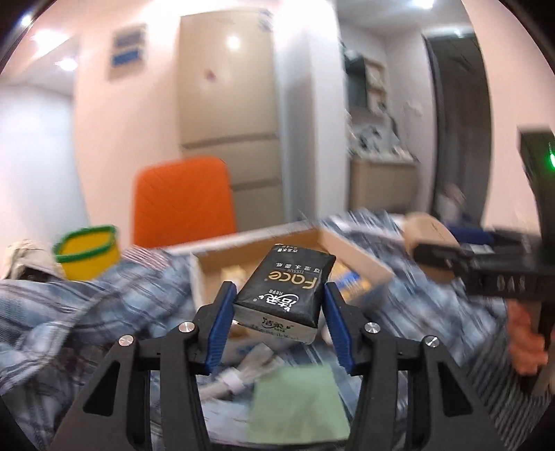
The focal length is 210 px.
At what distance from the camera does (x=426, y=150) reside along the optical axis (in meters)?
1.502

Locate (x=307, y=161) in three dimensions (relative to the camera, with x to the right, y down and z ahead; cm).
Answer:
(19.9, -46.2, 133.2)

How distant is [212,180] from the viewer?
586 mm

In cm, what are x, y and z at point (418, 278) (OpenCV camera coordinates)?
(23.0, 7.6, 28.3)

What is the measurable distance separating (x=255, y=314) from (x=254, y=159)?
1.009 meters

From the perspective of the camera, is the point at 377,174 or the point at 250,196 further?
the point at 377,174

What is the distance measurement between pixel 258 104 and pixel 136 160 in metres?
0.953

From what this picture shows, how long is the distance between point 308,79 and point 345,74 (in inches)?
26.83

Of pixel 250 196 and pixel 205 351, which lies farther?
pixel 250 196

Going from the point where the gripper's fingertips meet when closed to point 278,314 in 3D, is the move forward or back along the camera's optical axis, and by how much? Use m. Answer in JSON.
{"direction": "back", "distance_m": 0.032}

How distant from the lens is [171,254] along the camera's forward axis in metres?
0.393

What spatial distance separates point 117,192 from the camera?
4.023ft

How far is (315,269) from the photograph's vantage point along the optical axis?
127 mm

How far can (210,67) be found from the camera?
76.1 cm

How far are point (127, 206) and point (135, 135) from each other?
0.523 m

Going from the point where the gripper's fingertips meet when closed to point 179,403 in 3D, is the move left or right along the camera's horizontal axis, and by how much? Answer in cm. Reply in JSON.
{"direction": "left", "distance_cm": 2.6}

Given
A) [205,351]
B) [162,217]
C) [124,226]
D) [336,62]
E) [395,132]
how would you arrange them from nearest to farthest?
[205,351], [162,217], [336,62], [124,226], [395,132]

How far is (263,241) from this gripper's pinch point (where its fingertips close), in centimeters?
23.1

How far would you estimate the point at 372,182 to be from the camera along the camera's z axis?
1393 mm

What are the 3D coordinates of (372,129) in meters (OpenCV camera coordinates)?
(0.809, -0.859, 1.519)

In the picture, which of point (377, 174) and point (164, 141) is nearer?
point (164, 141)

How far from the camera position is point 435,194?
158.9 centimetres

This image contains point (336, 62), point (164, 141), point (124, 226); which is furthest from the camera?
point (124, 226)

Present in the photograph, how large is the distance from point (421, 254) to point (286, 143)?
1591 mm

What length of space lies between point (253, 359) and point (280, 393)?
0.143ft

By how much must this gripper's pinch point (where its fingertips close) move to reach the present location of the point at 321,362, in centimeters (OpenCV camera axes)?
(4.6, 9.9, 5.6)

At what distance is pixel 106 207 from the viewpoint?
122.8 cm
